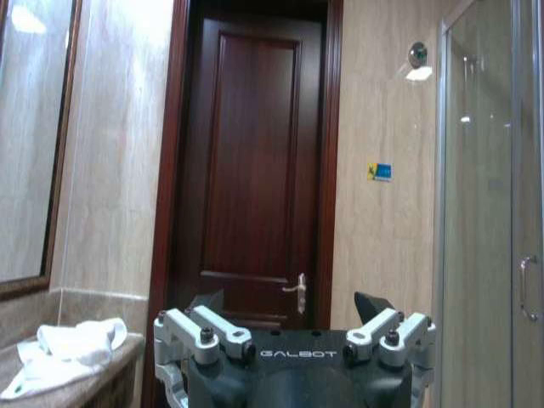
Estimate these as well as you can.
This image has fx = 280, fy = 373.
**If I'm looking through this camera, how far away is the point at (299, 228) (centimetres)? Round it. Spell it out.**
One hundred thirty-four centimetres.

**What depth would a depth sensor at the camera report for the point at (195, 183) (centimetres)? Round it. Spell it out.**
One hundred thirty-three centimetres.

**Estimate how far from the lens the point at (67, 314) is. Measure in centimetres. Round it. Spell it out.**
One hundred fifteen centimetres.

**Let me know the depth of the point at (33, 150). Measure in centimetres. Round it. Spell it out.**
One hundred nineteen centimetres.

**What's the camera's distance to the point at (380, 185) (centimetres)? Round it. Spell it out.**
One hundred twenty-nine centimetres.

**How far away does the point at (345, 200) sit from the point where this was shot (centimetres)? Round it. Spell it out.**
One hundred twenty-seven centimetres.

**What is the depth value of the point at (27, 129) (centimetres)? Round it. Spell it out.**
One hundred nineteen centimetres.

